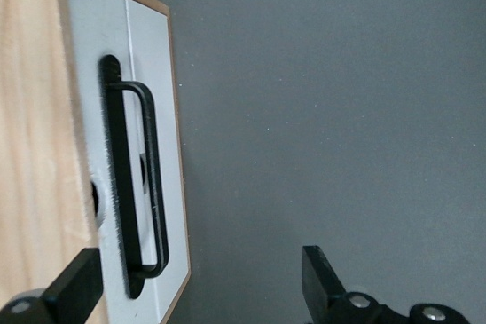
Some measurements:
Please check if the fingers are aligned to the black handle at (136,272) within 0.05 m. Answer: No
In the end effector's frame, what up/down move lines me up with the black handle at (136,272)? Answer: 0.062 m down
